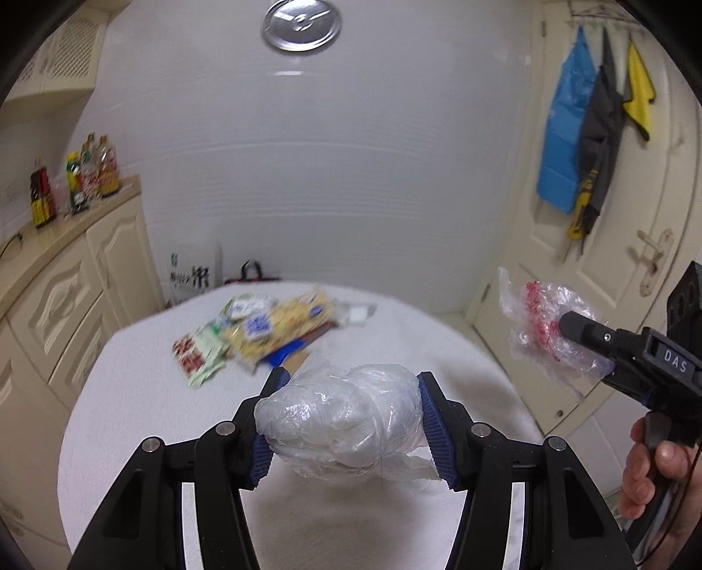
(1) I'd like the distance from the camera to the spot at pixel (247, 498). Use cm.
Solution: About 18.0cm
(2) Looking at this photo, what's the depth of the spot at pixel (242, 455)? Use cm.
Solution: About 6.8cm
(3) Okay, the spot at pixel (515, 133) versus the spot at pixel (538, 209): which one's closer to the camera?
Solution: The spot at pixel (515, 133)
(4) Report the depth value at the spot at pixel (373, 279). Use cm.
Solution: About 110.1cm
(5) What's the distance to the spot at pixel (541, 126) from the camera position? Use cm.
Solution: About 70.3cm
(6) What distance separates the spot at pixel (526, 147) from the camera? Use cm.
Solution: About 76.2cm
